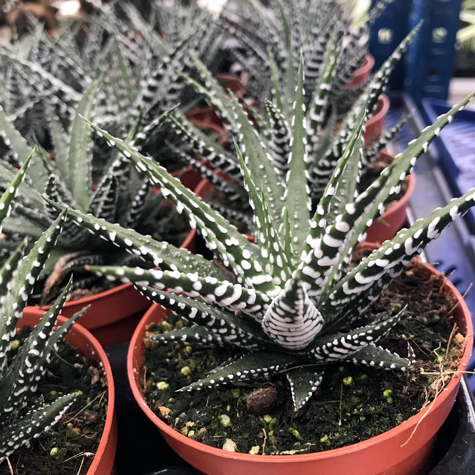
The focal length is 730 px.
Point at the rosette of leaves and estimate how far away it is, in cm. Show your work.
Position in the image: (282, 130)
Endpoints: (181, 158), (406, 118)
Span in the image = sqrt((406 - 181)^2 + (158 - 118)^2) = 229 px
True span ≈ 8.3 cm
Distance = focal length * true span / span in the image = 730 * 8.3 / 229 = 26.5 cm
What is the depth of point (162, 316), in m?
0.244
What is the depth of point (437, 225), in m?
0.176
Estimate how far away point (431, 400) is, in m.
0.198
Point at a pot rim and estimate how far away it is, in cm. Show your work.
Position in the image: (311, 455)
Endpoints: (150, 418), (459, 379)
Span in the image = sqrt((459 - 150)^2 + (418 - 379)^2) = 311 px
True span ≈ 8.4 cm
Distance = focal length * true span / span in the image = 730 * 8.4 / 311 = 19.7 cm
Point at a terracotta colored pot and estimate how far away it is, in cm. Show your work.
Position in the image: (112, 308)
Endpoints: (38, 316), (195, 249)
Span in the image = sqrt((195 - 38)^2 + (316 - 249)^2) = 171 px
True span ≈ 6.3 cm
Distance = focal length * true span / span in the image = 730 * 6.3 / 171 = 26.9 cm
